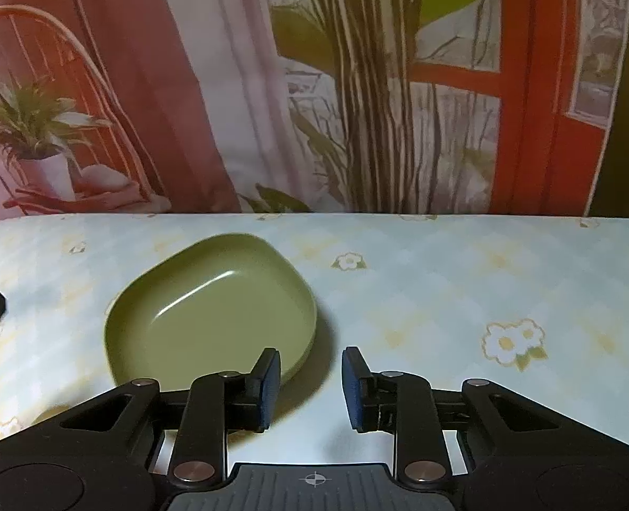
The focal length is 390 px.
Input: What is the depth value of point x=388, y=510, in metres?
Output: It's 0.048 metres away.
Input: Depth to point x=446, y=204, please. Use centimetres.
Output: 36.9 centimetres from the camera.
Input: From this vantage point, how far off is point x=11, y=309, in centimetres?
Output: That's 34.6 centimetres.
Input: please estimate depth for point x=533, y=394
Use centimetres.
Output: Depth: 20.4 centimetres.
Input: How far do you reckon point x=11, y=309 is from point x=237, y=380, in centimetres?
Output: Roughly 41.0 centimetres in a straight line.
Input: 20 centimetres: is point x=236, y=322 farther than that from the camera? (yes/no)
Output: yes
